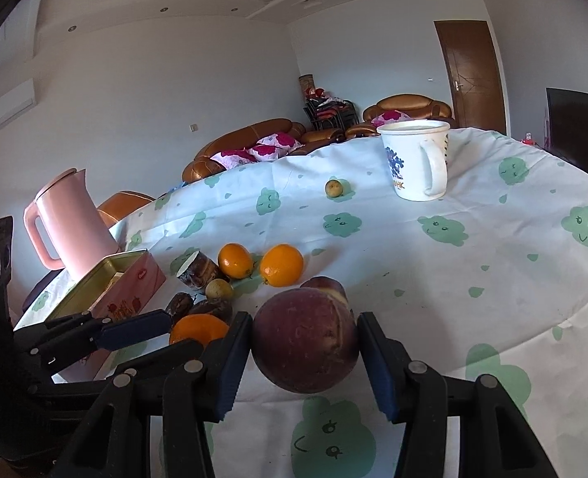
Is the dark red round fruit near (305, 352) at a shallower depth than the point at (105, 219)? yes
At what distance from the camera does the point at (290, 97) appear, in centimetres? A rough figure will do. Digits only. 393
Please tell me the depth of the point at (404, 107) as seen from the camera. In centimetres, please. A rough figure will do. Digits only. 304
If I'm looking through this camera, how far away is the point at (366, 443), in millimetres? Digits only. 92
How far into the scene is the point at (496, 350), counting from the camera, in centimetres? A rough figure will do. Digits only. 11
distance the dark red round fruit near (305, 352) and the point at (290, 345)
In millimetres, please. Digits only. 6
